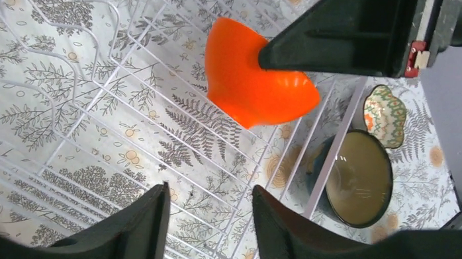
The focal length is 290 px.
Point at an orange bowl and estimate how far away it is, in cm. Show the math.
Pixel: (265, 97)
Edge pixels: (207, 42), (294, 119)
Apparent size = √((294 - 207)² + (119 - 42)²) = 116 px
Physical size ≈ 9.0 cm
Depth = focal length · physical size / apparent size = 290 · 9.0 / 116 = 22.5 cm
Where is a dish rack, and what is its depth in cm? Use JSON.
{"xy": [76, 120], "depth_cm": 28.8}
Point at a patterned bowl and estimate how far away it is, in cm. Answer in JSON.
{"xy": [380, 117], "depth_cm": 46.1}
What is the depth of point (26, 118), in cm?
27.0
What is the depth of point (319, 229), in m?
0.085
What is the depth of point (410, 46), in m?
0.160
